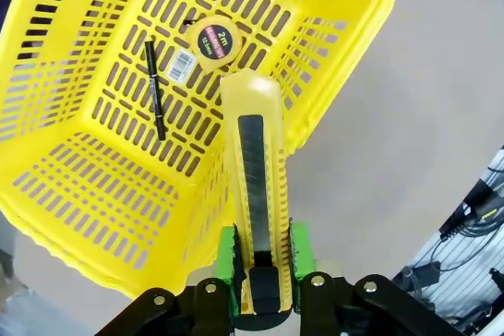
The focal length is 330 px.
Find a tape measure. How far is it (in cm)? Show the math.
Location: (215, 40)
Edges: (192, 52), (237, 29)
Size in pixels = √((237 − 192)² + (52 − 29)²) = 51 px
Actual size ≈ 5.7 cm
Distance = focal length × actual size ÷ size in pixels = 330 × 5.7 ÷ 51 = 36.9 cm
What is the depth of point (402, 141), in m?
0.41
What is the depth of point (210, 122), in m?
0.42
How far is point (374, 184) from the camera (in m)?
0.43
